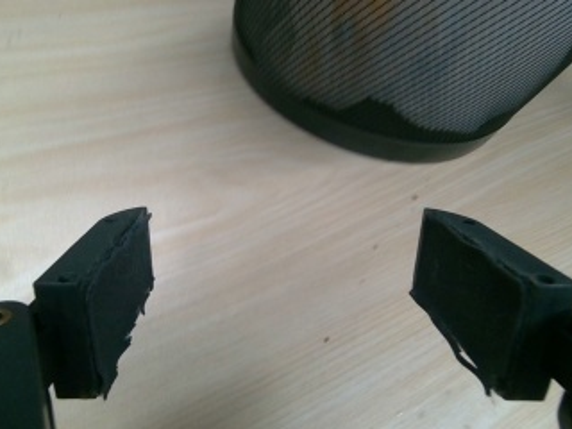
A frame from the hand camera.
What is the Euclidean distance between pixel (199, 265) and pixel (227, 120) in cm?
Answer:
about 9.0 cm
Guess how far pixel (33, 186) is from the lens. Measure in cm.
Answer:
about 16.1 cm
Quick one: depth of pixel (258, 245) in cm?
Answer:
about 17.3 cm
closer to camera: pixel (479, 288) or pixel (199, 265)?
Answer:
pixel (479, 288)
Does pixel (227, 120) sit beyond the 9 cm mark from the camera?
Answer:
yes
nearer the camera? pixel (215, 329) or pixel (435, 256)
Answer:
pixel (435, 256)
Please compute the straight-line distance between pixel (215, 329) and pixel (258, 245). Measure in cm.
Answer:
about 4.2 cm
